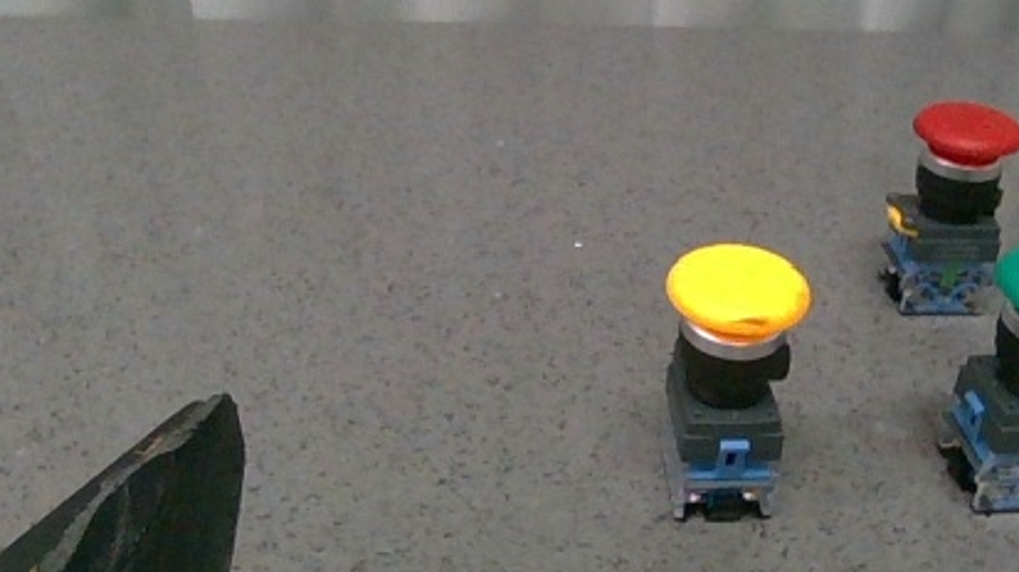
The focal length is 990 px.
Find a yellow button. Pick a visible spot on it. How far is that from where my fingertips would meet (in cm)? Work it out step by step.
Where the fingertips would meet: pixel (628, 419), depth ≈ 10.2 cm
Yellow button: pixel (743, 294), depth ≈ 26.6 cm
Ahead = object depth − fingertip depth = 26.6 − 10.2 = 16.4 cm
Right of the fingertips ≈ 4.5 cm
Down from the fingertips ≈ 0.1 cm
Total distance = √(ahead² + right² + down²) = √(16.4² + 4.5² + 0.1²) = 17.0 cm
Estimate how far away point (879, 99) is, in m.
0.584
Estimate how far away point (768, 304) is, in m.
0.263
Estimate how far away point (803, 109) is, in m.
0.567
